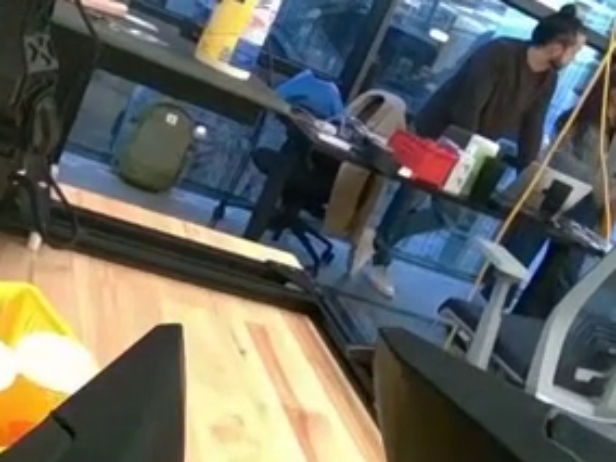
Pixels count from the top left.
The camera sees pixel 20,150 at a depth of 0.6 m.
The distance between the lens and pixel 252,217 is 3.0 m.
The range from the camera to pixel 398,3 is 3.7 m.
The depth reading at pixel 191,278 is 0.7 m.
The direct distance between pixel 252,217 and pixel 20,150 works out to 2.4 m.
